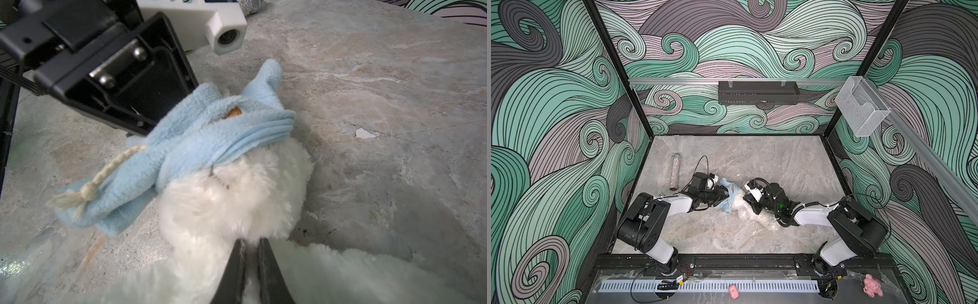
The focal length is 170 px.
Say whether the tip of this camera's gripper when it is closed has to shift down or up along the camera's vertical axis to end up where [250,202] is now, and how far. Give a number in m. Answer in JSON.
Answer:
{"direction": "up", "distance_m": 0.021}

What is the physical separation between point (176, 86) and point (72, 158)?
0.225 meters

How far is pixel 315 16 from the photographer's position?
0.364m

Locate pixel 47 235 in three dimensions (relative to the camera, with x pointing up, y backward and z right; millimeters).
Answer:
(-84, -179, -213)

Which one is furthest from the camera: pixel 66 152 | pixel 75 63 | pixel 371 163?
pixel 66 152

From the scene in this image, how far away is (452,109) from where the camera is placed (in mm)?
204

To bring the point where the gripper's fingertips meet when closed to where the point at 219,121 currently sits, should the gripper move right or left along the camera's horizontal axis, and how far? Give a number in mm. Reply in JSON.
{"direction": "left", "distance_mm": 18}

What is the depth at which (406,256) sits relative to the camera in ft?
0.448

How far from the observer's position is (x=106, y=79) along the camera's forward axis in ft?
0.301

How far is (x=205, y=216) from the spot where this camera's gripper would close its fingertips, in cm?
2.9

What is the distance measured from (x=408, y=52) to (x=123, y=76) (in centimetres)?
37.7

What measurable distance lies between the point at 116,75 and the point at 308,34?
1.117 feet

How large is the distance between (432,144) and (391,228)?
0.108 m

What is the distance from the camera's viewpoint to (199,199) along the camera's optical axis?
98 mm

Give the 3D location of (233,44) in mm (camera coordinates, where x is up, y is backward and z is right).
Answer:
(94, -162, -16)

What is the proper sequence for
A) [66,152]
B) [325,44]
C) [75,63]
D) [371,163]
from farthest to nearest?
[325,44] → [66,152] → [371,163] → [75,63]

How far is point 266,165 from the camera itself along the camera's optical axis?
0.110 meters

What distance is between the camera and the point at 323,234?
0.151m

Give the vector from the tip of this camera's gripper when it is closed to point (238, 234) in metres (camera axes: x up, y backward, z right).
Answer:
(0.007, 0.001, -0.006)

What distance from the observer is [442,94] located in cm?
21.8

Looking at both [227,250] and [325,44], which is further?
[325,44]

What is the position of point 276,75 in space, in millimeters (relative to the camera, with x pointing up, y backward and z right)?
(61, -149, 23)

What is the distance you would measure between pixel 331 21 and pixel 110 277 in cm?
49.0

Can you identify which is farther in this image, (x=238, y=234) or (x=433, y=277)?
(x=433, y=277)

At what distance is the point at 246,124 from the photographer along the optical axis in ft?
0.344
